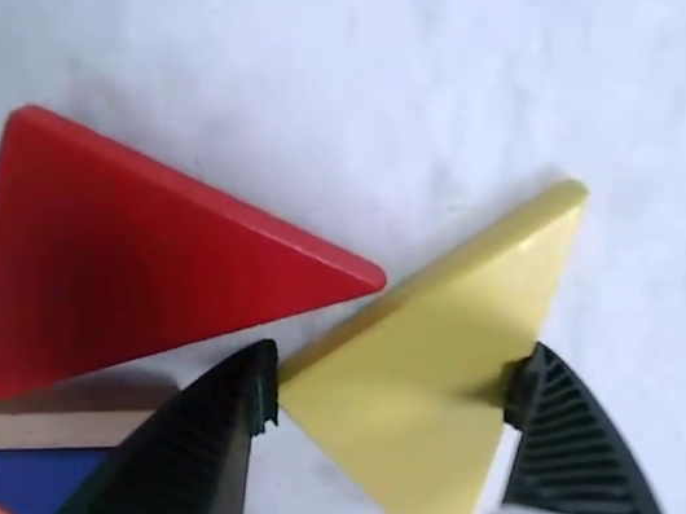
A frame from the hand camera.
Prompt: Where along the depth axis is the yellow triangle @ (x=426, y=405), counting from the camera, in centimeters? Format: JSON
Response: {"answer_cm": 12.1}

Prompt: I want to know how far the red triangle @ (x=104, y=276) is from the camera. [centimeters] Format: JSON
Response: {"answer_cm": 10.7}

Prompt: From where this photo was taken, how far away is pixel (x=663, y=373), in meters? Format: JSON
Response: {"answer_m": 0.124}

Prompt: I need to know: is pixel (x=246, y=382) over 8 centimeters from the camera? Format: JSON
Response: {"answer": true}

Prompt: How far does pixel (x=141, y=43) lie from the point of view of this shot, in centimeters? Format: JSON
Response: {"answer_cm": 9.8}

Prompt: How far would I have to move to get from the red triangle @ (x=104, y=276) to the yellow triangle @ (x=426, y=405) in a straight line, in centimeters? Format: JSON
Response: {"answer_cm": 6.9}

